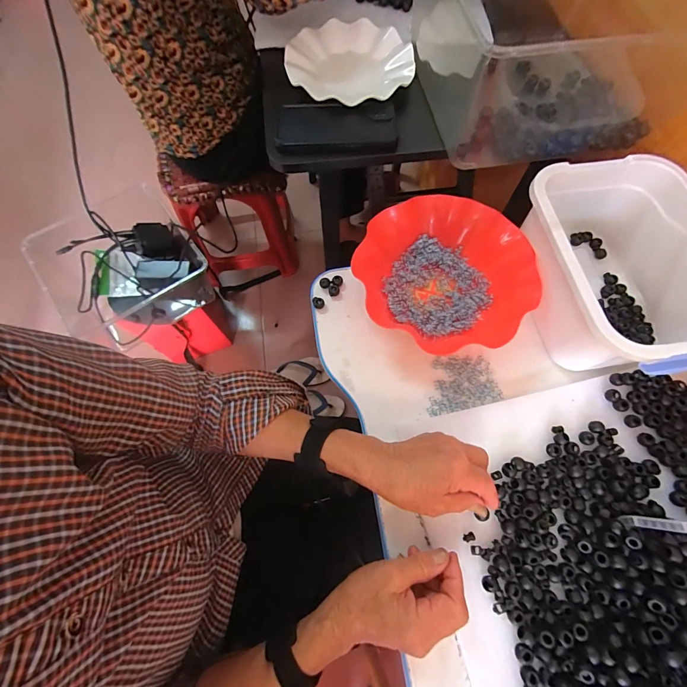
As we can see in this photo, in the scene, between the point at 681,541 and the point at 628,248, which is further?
the point at 628,248

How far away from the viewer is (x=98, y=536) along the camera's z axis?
0.23 meters

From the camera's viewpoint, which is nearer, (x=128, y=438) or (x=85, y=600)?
(x=85, y=600)

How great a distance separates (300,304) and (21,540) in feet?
3.34

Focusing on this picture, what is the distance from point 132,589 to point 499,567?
0.34m

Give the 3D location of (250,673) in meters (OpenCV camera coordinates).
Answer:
(-0.085, 0.302, 0.307)

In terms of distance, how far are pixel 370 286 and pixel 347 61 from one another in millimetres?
371

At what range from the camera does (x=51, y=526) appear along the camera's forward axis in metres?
0.20

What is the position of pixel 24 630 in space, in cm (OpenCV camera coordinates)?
(-16.0, 14.4, 16.9)

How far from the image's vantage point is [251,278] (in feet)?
4.08

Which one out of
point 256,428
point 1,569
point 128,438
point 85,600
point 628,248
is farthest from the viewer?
point 628,248

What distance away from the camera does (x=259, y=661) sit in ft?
1.03

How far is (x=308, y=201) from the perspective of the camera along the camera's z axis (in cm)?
136.7

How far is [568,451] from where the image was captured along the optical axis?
388 mm

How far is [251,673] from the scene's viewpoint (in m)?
0.31

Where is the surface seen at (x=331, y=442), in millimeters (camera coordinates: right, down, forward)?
(-11, 97, 331)

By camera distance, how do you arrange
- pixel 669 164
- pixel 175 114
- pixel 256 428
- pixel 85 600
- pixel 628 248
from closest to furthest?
1. pixel 85 600
2. pixel 256 428
3. pixel 669 164
4. pixel 628 248
5. pixel 175 114

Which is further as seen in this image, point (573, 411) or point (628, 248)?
point (628, 248)

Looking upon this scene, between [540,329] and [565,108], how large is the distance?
0.984 feet

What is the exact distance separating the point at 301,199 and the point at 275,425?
1.21 m

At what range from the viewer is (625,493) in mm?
363

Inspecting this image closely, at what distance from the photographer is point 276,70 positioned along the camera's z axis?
505 mm

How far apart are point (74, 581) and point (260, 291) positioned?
43.43 inches
